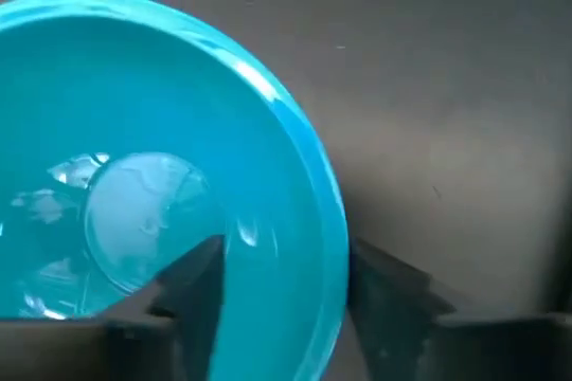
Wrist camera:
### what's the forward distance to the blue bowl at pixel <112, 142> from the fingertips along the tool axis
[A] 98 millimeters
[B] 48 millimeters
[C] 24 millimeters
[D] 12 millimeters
[C] 24 millimeters

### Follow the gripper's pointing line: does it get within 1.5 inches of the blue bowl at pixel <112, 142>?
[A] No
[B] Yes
[A] No

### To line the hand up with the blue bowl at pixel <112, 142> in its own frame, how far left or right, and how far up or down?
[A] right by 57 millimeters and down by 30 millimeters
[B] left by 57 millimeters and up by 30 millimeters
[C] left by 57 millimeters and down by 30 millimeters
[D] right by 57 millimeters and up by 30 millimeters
[B] left by 57 millimeters and up by 30 millimeters

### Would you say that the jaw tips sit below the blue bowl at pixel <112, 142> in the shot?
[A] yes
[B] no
[A] yes

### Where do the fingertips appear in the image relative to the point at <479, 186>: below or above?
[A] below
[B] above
[A] below

